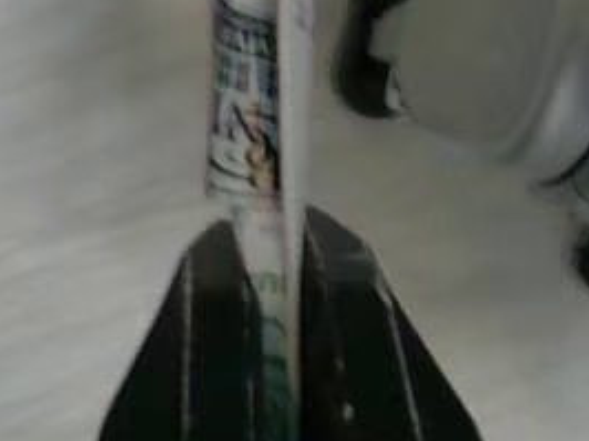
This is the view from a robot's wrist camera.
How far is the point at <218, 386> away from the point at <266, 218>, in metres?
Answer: Approx. 0.024 m.
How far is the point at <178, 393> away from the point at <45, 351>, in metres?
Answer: Approx. 0.568 m.
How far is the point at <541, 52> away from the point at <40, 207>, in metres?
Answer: Approx. 0.403 m.
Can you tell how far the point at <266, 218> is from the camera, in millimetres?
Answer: Approx. 97 mm.
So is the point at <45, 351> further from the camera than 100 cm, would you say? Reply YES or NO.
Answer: NO.
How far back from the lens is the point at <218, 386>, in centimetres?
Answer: Approx. 7.8 cm.
